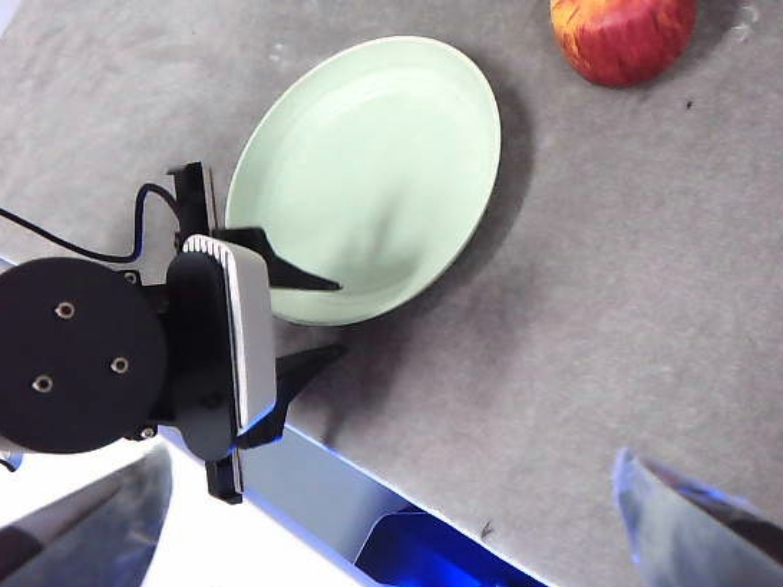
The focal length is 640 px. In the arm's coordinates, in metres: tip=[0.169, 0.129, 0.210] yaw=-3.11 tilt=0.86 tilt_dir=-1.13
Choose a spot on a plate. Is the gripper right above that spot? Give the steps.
Plate: at (372, 158)
Spot straight below the gripper: (579, 554)
Gap right in the picture ≈ -0.110 m
Gap up in the picture ≈ 0.257 m
Picture right, in the arm's axes = (cos(yaw), sin(yaw)) = (cos(-3.11), sin(-3.11)) = (-1.000, -0.032)
Picture up, in the arm's axes = (-sin(yaw), cos(yaw)) = (0.032, -1.000)
Move = gap right × picture right + gap up × picture up = -0.110 × (-1.000, -0.032) + 0.257 × (0.032, -1.000) = (0.118, -0.253) m
New position = tip + move = (0.169, 0.129) + (0.118, -0.253) = (0.287, -0.124) m
Distance to move = √(0.118² + (-0.253)²) = 0.279 m
Lined up (within 0.02 m)? 0.279 ≥ 0.02, so no
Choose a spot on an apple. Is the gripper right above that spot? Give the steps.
Apple: at (620, 33)
Spot straight below the gripper: (579, 554)
Gap right in the picture ≈ 0.055 m
Gap up in the picture ≈ 0.235 m
Picture right, in the arm's axes = (cos(yaw), sin(yaw)) = (cos(-3.11), sin(-3.11)) = (-1.000, -0.032)
Picture up, in the arm's axes = (-sin(yaw), cos(yaw)) = (0.032, -1.000)
Move = gap right × picture right + gap up × picture up = 0.055 × (-1.000, -0.032) + 0.235 × (0.032, -1.000) = (-0.047, -0.237) m
New position = tip + move = (0.169, 0.129) + (-0.047, -0.237) = (0.122, -0.108) m
Distance to move = √((-0.047)² + (-0.237)²) = 0.242 m
Lined up (within 0.02 m)? 0.242 ≥ 0.02, so no
